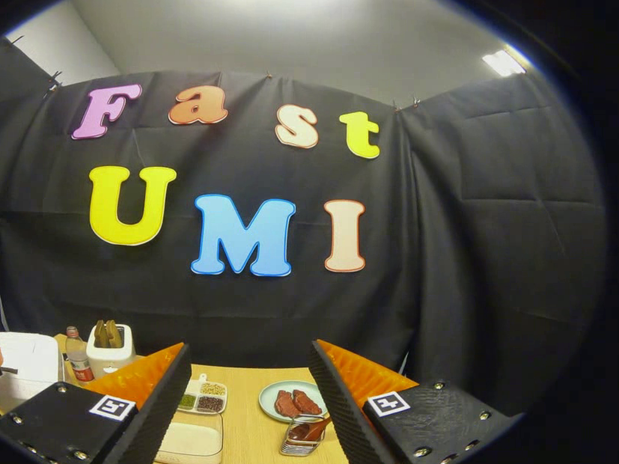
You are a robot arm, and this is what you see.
Estimate how far from the lens point x=226, y=178 is. A rough figure will do.
around 75 centimeters

Roughly how far is point x=403, y=337 from point x=260, y=234 in the actual scene? A rough figure will do.
around 73 centimeters

How far does point x=403, y=337 lie from the point of view of this shot? A rough figure will do.
around 85 centimeters

